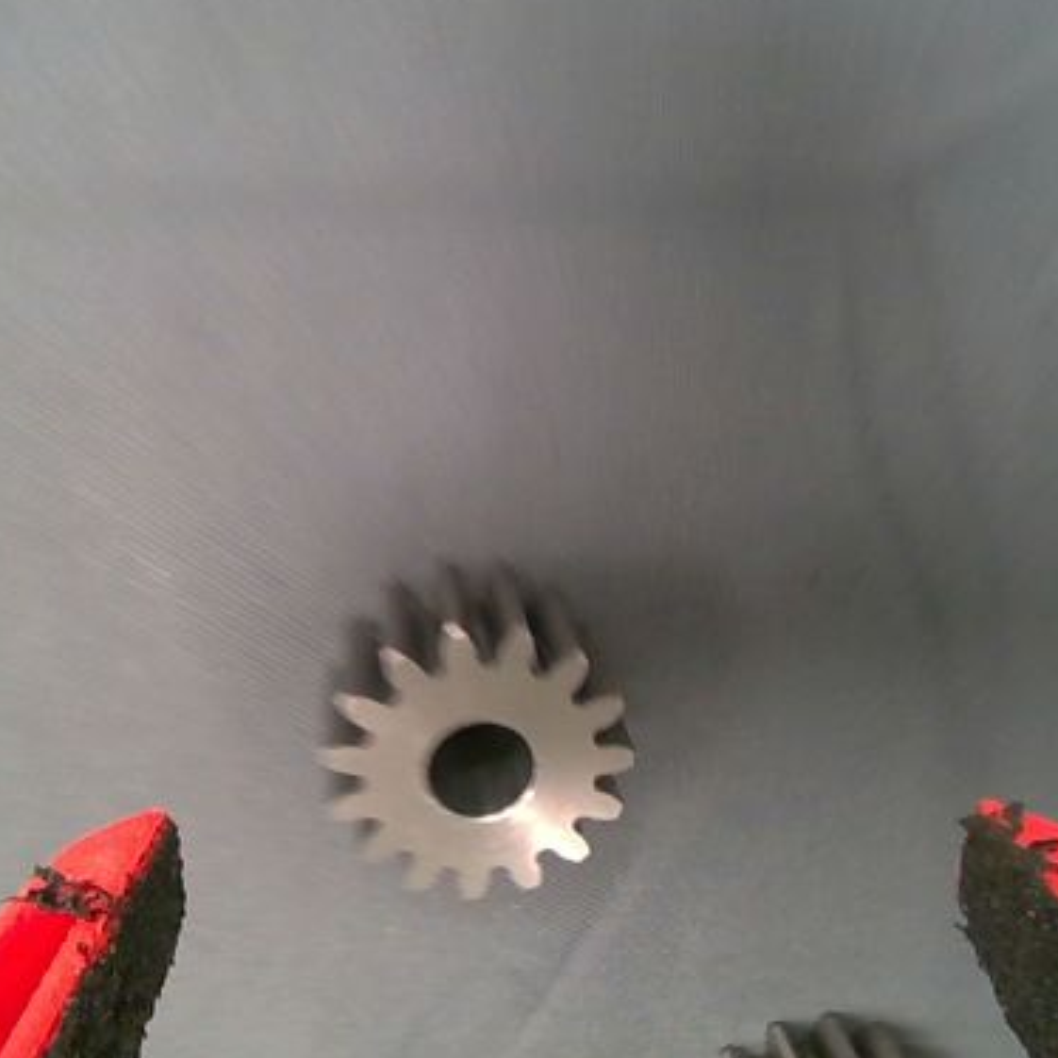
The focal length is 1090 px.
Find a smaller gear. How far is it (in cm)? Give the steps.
Pixel: (479, 765)
Endpoints: (407, 857), (567, 617)
Apparent span = √((567 − 407)² + (857 − 617)²) = 288 px
Real span ≈ 4.0 cm
Distance from the camera = focal length × real span / apparent span = 1090 × 4.0 / 288 = 15.1 cm
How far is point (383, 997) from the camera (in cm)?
18.9
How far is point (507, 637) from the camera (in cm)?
14.3
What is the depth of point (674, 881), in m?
0.19
